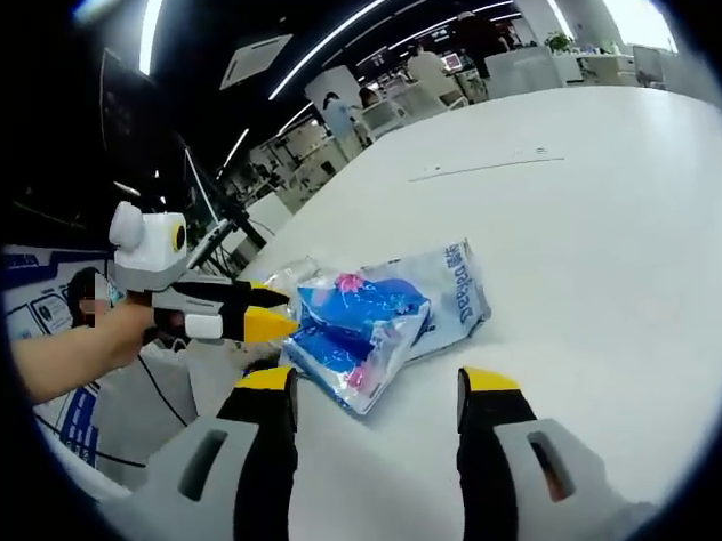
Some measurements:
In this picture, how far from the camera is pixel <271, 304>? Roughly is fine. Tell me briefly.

It's about 25 centimetres away.

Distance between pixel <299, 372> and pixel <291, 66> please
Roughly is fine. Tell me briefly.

Close to 511 centimetres.

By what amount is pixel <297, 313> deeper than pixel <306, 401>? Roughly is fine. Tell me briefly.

That's about 7 centimetres.

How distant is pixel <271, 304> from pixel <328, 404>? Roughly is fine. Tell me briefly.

Estimated: 12 centimetres.

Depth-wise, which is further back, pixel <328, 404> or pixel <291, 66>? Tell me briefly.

Pixel <291, 66> is farther.

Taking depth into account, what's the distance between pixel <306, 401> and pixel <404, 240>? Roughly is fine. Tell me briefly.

The distance is about 22 centimetres.

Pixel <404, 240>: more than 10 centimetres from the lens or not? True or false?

True

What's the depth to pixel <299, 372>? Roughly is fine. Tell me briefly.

That's 23 centimetres.

